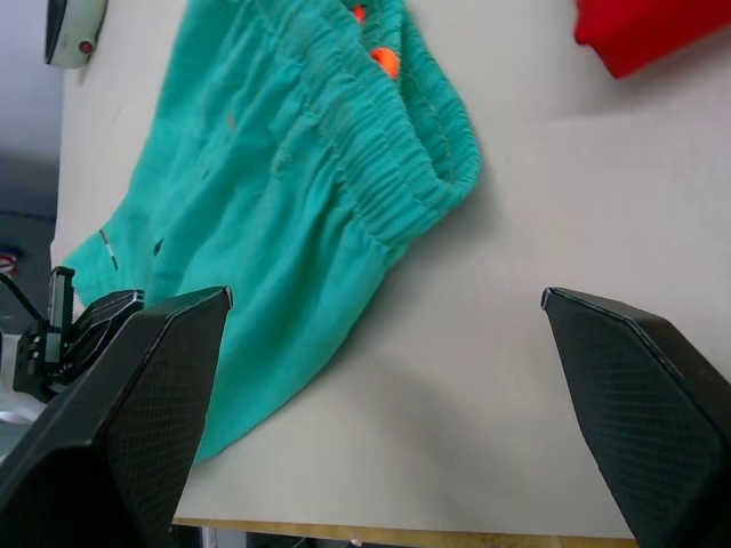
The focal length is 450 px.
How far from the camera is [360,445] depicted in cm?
15.3

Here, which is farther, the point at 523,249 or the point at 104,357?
the point at 523,249

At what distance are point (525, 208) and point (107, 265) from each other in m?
0.369

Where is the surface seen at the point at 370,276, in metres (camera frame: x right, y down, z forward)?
(0.002, 0.002, 0.140)

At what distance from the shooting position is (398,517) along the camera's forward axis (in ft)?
0.456

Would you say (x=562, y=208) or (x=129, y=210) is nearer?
(x=562, y=208)

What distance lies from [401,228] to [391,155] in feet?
0.069

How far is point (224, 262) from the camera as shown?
200 millimetres

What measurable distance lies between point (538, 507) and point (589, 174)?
7.7cm

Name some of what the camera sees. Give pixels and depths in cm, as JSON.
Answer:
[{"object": "gathered waistband", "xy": [394, 171], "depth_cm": 12.8}]

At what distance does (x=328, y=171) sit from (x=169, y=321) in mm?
89

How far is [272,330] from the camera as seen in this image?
175 mm

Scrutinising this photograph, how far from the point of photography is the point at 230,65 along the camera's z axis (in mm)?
203

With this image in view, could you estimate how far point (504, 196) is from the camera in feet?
0.382

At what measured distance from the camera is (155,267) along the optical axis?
251 millimetres

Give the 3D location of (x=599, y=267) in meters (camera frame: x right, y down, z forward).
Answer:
(0.051, -0.001, 0.098)

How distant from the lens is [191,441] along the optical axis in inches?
3.00

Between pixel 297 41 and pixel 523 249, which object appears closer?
pixel 523 249
